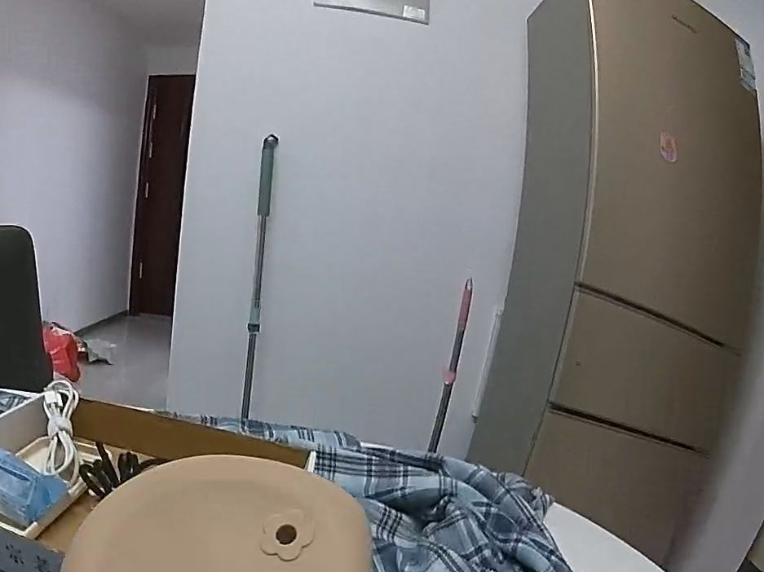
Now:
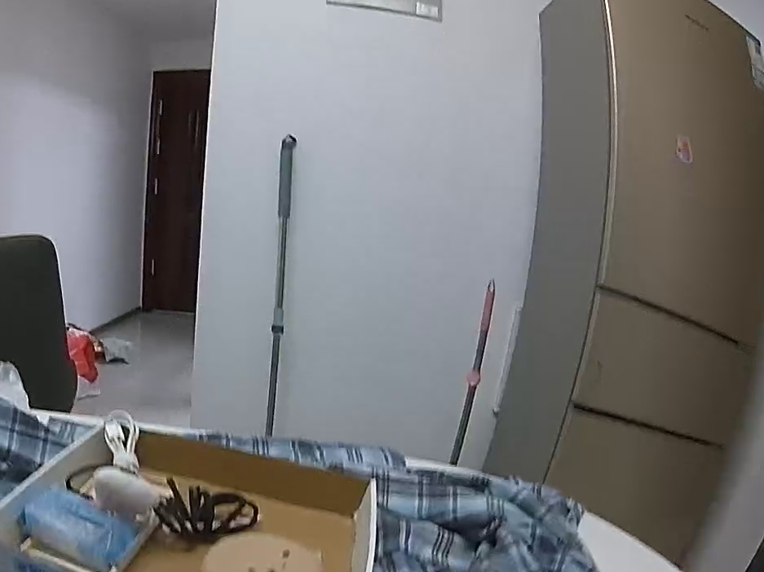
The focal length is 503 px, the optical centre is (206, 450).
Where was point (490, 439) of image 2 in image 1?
[468, 444]
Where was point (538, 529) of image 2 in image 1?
[493, 508]
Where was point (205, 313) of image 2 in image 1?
[181, 310]
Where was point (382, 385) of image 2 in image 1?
[359, 386]
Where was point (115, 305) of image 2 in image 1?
[101, 306]
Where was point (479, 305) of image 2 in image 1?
[456, 303]
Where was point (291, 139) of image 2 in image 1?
[273, 138]
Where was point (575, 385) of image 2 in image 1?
[552, 385]
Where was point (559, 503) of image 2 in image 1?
[523, 489]
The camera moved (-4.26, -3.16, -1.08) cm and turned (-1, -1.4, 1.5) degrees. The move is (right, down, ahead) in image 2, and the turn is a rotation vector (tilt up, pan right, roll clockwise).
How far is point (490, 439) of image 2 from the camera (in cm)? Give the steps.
Same point in image 1: (468, 444)
Lens distortion: too large to triangulate
Estimated depth: about 136.9 cm
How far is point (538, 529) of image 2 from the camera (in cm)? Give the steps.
Same point in image 1: (493, 508)
Lens distortion: too large to triangulate
Estimated depth: about 33.0 cm
